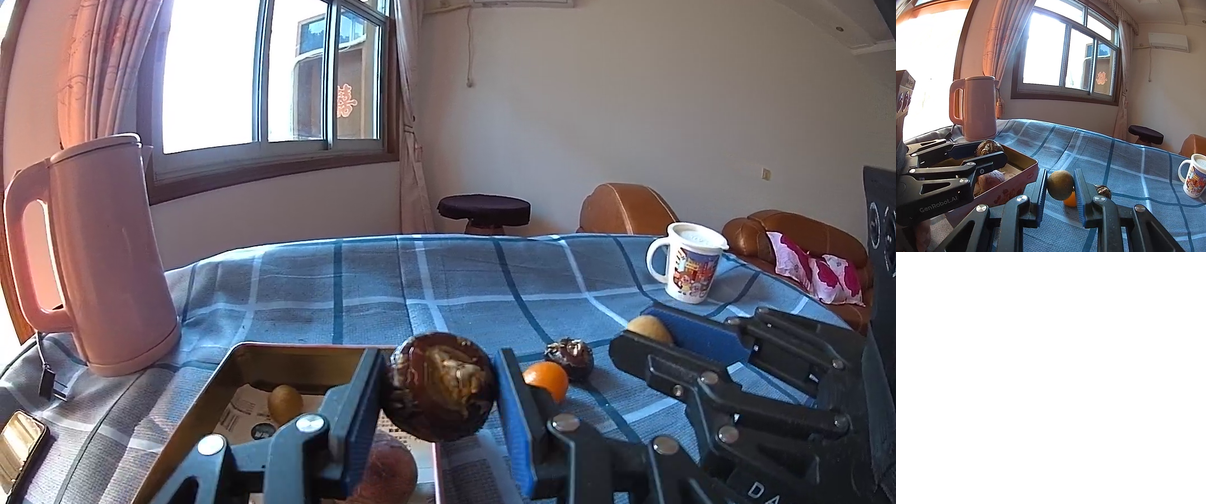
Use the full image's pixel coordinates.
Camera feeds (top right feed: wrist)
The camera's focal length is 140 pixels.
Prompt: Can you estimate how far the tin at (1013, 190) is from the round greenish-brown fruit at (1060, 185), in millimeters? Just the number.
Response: 137

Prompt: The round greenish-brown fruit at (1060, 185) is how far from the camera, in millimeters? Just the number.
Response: 102

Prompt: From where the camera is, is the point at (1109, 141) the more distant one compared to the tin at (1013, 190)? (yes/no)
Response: yes

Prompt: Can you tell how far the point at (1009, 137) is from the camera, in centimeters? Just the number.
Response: 46.2

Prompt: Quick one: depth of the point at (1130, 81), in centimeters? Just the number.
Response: 218.7

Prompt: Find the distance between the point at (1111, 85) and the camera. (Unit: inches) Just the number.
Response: 82.3

